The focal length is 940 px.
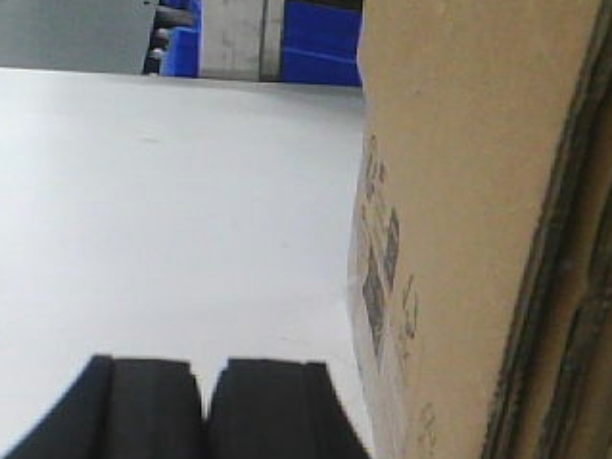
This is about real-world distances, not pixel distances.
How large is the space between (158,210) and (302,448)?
17.72 inches

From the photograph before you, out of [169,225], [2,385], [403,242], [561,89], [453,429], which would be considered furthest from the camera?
[169,225]

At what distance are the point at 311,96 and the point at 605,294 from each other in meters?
0.561

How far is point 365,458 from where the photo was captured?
9.5cm

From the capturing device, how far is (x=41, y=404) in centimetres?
37.7

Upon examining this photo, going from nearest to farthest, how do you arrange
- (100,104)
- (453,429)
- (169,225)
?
1. (453,429)
2. (169,225)
3. (100,104)

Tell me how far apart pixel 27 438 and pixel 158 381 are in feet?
0.056

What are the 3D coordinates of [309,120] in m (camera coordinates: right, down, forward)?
(0.003, -0.077, 0.669)

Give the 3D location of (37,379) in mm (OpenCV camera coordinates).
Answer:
(-113, 64, 390)

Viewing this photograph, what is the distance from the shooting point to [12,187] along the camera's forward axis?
21.37 inches

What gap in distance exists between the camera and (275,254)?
504mm

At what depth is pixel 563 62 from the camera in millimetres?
161

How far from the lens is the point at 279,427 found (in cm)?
9.5

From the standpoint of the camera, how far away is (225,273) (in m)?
0.481

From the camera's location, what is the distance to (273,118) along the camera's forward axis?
0.664 metres

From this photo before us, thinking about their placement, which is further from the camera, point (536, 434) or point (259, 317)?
point (259, 317)

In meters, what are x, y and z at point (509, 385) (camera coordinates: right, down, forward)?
(0.037, 0.029, 0.184)

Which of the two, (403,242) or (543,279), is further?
(403,242)

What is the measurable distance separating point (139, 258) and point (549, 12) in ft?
1.137

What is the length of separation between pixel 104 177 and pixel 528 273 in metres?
0.424

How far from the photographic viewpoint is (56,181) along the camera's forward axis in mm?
553

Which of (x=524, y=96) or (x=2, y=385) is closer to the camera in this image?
(x=524, y=96)

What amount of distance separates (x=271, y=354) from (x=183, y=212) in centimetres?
14.3
